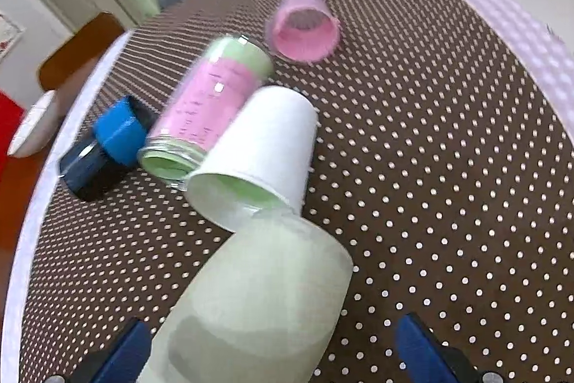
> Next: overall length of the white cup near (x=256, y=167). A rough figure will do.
11 centimetres or so.
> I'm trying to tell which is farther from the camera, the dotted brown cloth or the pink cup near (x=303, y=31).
The pink cup is further away.
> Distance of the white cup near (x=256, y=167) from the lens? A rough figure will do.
16 centimetres, roughly.
